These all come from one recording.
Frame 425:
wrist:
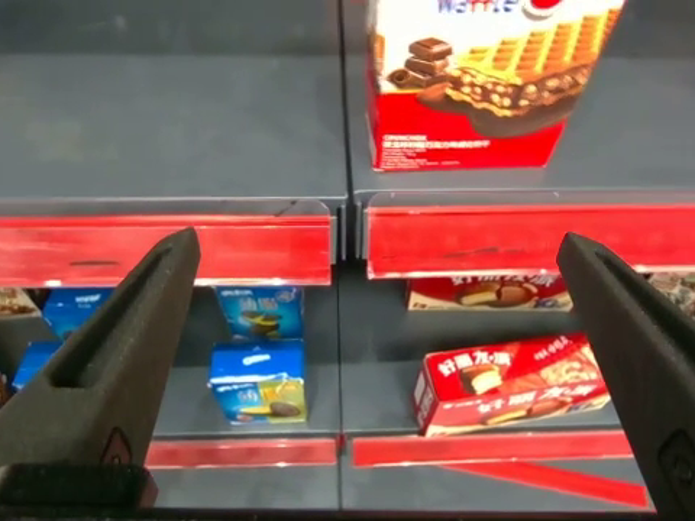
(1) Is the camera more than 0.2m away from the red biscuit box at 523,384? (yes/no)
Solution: Yes.
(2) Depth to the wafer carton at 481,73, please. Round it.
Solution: About 0.21m.
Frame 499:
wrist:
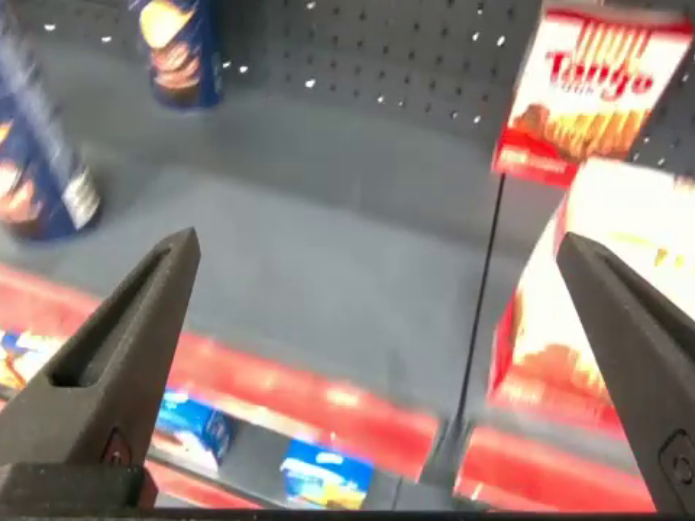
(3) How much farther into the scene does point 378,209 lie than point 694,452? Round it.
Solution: About 0.31m.
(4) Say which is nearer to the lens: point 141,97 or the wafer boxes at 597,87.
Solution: The wafer boxes at 597,87.
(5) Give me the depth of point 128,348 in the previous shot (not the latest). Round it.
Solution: About 0.08m.
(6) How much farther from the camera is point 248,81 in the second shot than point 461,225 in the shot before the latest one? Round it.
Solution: 0.27m.
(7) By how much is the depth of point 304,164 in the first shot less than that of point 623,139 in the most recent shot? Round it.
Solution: 0.14m.
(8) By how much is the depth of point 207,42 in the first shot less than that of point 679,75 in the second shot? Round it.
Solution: 0.06m.
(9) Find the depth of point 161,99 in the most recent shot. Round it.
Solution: About 0.47m.
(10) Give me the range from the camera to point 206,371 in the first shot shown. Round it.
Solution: About 0.60m.
